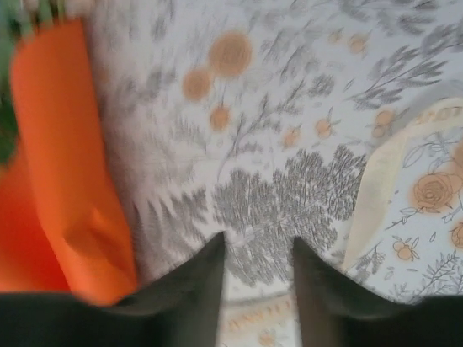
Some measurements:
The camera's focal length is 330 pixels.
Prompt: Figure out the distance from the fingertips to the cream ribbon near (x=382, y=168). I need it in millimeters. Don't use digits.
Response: One hundred fifty-three millimetres

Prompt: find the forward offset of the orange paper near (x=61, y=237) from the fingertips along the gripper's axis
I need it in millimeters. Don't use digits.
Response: Sixty-four millimetres

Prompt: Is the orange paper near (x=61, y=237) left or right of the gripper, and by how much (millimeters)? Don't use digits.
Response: One hundred fifty-nine millimetres to the left

